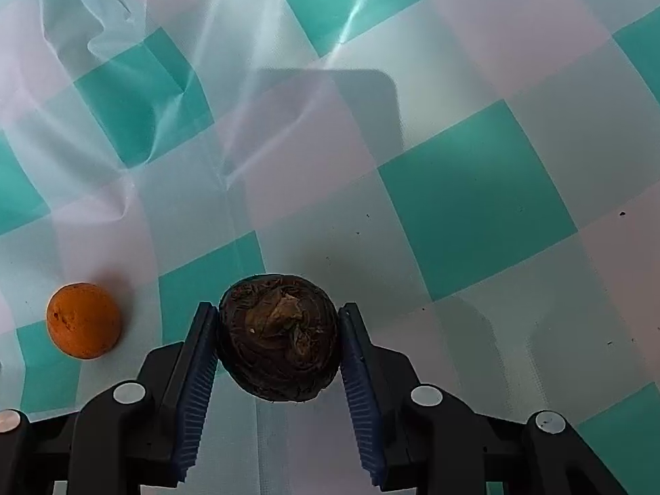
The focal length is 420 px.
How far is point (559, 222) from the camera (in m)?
0.116
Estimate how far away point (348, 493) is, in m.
0.101
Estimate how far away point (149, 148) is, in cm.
20.0
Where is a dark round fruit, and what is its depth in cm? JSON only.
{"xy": [280, 325], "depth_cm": 10.0}
